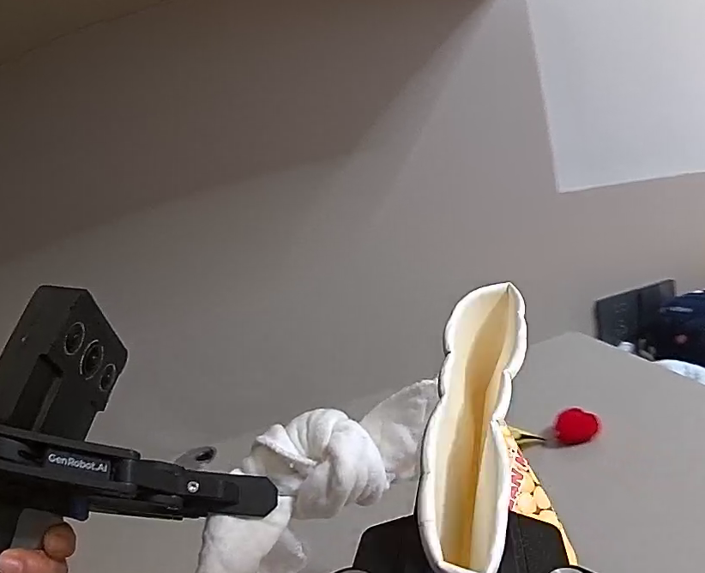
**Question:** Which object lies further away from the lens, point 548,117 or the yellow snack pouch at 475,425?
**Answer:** Point 548,117 is further.

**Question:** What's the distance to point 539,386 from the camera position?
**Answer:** Around 0.616 m.

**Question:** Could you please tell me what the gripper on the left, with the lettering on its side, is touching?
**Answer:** It is touching a white, knotted piece of cloth.

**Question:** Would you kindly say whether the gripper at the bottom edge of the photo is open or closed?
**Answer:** It is partly open, with its black jaws apart on either side of an object.

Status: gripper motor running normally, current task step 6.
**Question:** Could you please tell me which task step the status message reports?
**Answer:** Step 6.

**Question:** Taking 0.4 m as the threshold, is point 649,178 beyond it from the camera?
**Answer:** Yes.

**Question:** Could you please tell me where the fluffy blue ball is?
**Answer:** The fluffy ball is red, not blue; it's on the right.

